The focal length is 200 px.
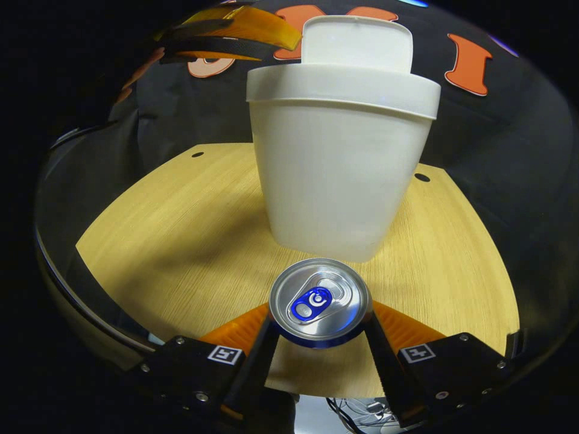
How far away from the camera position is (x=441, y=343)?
4.9 cm

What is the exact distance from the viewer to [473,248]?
234 millimetres

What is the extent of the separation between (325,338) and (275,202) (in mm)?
169

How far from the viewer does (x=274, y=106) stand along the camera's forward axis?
13.9 centimetres

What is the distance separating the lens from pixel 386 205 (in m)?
0.176

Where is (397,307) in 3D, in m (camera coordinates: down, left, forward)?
(0.127, -0.127, 0.184)

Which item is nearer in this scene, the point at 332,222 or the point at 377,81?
the point at 377,81

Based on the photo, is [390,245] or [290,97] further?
[390,245]

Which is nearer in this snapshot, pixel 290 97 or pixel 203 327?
pixel 290 97

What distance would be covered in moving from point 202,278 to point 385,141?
0.924ft

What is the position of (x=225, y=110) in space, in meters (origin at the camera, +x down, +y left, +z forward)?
(-0.451, 0.258, 0.594)

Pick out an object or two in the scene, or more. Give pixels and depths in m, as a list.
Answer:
- bin (336,174): 0.165 m
- pop can (318,301): 0.105 m
- wooden desktop (172,242): 0.299 m

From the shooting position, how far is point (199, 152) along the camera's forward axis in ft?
2.187

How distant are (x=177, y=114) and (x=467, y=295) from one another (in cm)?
112.3

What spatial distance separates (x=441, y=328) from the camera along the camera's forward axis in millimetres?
144

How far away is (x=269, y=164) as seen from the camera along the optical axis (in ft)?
0.624

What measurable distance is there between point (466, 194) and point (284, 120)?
0.702 m

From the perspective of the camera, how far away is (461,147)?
39.6 cm
